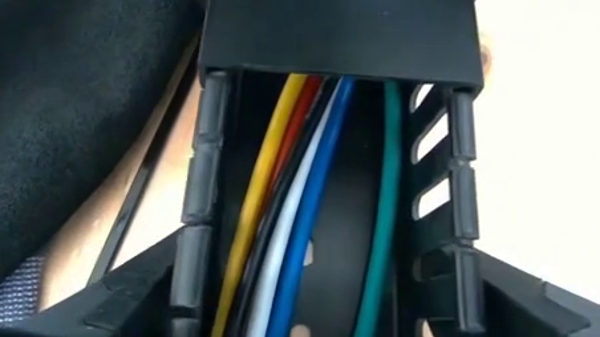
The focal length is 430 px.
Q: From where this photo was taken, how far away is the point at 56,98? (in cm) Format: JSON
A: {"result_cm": 11.0}
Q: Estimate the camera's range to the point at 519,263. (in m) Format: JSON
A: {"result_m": 0.117}
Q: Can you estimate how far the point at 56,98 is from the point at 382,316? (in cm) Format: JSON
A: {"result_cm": 10.0}
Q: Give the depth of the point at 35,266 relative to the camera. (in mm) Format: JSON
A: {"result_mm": 107}
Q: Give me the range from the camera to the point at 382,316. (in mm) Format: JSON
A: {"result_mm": 104}
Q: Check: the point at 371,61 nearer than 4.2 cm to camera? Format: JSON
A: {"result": false}
